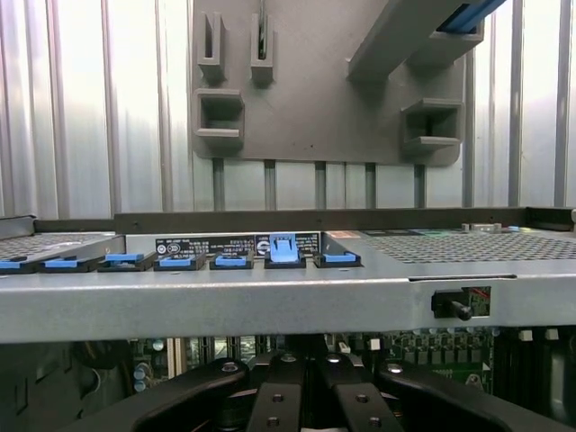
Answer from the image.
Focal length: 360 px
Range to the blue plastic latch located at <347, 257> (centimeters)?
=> Estimated at 13.3 centimeters.
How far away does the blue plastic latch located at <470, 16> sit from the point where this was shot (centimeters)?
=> The blue plastic latch located at <470, 16> sits about 21.4 centimeters away.
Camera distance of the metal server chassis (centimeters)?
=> Approximately 11.1 centimeters.
